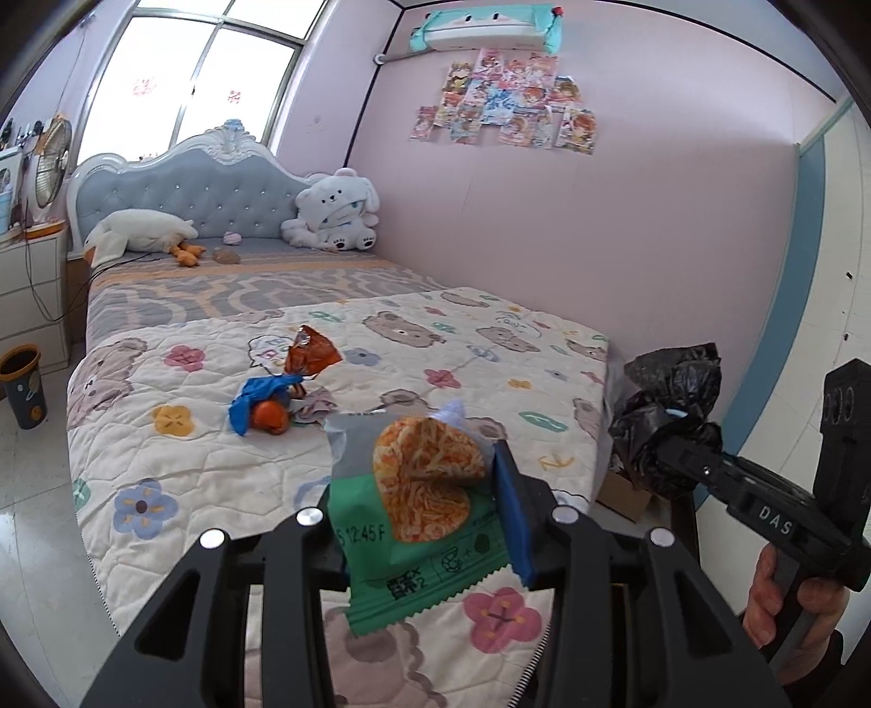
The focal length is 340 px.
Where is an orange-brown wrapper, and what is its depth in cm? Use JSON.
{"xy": [313, 354], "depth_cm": 46.5}
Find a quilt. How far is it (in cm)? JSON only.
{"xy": [191, 436], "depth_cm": 33.2}
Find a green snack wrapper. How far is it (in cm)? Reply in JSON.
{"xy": [419, 518], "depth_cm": 8.5}
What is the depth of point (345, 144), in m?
2.147
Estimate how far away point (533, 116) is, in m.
1.442
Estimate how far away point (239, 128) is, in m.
1.377
